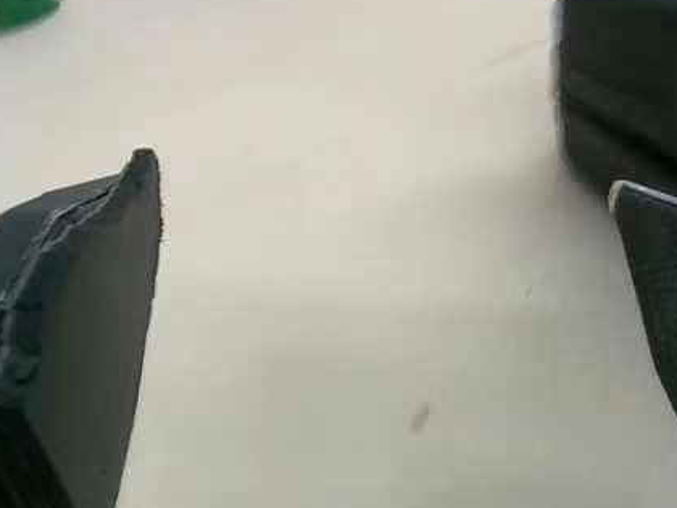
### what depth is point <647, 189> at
0.089 m

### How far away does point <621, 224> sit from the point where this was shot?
0.097 m

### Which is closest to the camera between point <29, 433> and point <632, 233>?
Point <29, 433>

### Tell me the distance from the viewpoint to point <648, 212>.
0.087 m

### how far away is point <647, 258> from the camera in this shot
0.089 m

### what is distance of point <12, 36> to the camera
0.454 m

